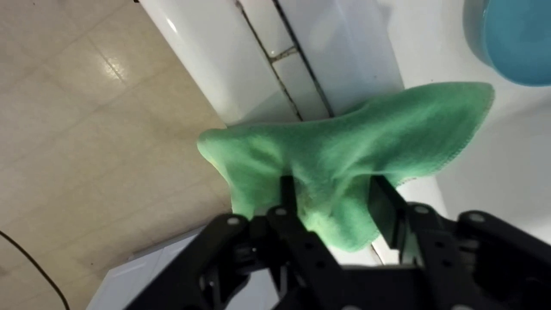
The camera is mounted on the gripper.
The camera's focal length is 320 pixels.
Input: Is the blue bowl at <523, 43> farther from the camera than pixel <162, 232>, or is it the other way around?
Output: pixel <162, 232>
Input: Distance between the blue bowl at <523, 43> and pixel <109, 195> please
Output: about 147.8 cm
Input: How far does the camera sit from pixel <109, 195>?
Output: about 138.5 cm
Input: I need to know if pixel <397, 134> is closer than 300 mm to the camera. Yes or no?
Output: yes
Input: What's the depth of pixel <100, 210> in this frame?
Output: about 143.3 cm
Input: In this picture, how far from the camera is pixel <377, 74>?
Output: about 15.9 cm
